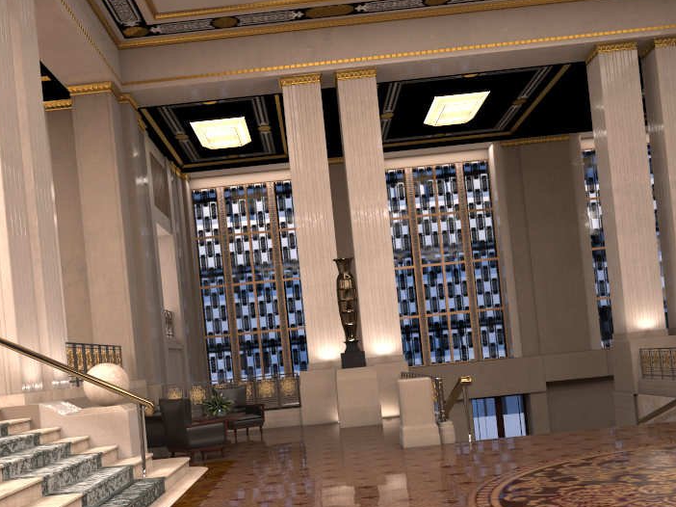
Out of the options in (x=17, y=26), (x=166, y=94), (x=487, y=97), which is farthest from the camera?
(x=487, y=97)

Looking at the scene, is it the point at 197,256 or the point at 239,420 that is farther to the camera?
the point at 197,256

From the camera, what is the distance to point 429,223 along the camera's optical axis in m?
23.2

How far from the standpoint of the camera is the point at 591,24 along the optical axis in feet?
52.6

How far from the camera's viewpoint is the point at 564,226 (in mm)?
22564

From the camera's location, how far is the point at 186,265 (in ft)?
71.1

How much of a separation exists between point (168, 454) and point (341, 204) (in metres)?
12.0

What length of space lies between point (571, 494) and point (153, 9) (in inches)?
452

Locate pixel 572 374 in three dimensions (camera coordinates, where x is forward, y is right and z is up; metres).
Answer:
(21.75, 5.98, -3.09)

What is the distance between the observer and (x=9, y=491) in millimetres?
5643

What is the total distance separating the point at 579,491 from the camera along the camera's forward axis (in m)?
6.22

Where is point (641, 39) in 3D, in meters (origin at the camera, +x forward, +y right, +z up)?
(16.15, 5.48, 3.83)

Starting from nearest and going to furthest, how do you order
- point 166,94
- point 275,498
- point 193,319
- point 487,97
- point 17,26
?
point 275,498, point 17,26, point 166,94, point 487,97, point 193,319

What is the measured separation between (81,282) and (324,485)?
9.23 meters

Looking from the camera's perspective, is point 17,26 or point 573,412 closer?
point 17,26

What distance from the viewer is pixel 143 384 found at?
14.8 meters

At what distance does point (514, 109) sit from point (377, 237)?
21.8ft

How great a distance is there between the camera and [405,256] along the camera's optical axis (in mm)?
23037

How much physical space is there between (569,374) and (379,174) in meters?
9.08

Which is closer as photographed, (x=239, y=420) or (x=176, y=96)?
(x=239, y=420)

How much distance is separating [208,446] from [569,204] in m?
14.8

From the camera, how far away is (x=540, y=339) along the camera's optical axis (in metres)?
22.2

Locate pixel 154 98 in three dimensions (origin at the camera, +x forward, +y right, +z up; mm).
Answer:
(16321, -3476, 2903)
